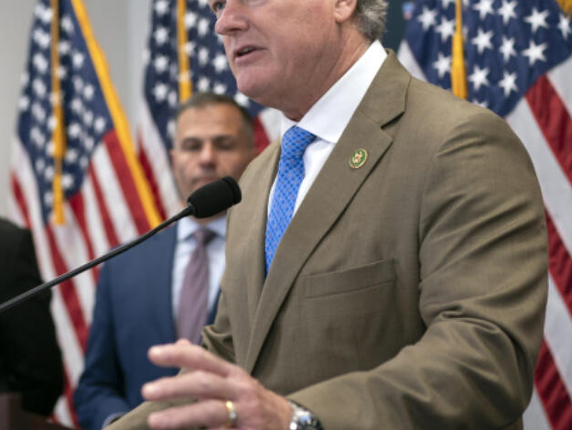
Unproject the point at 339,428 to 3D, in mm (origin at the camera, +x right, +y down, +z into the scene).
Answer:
(50, 203, 1095)

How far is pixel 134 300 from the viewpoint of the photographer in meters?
3.24

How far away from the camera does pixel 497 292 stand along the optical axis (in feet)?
4.20

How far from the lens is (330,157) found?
4.89 feet

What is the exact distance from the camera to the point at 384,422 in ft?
3.71

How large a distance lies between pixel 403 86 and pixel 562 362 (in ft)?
5.30

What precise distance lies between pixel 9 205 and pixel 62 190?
0.37 meters

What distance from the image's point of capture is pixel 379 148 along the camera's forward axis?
4.81 ft

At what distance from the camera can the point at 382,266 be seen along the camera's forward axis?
1.40 meters

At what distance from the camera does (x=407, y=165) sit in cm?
143

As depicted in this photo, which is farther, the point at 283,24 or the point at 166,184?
the point at 166,184

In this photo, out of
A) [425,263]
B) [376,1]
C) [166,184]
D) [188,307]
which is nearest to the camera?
[425,263]

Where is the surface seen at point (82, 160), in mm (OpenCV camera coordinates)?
(-772, -206, 4324)

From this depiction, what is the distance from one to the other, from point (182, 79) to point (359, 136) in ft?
8.61

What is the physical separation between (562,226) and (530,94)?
0.37 metres

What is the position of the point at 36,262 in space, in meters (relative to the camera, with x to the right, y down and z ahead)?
(-0.77, 0.15, 3.47)

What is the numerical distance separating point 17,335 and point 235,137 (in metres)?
0.85

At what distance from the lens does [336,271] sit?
141 cm

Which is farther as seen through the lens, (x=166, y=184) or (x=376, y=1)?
(x=166, y=184)

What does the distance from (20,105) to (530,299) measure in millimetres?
3466

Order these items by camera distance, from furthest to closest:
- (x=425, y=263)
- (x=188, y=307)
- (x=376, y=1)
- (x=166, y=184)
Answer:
(x=166, y=184) → (x=188, y=307) → (x=376, y=1) → (x=425, y=263)

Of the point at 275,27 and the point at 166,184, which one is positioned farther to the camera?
the point at 166,184

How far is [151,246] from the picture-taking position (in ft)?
10.8
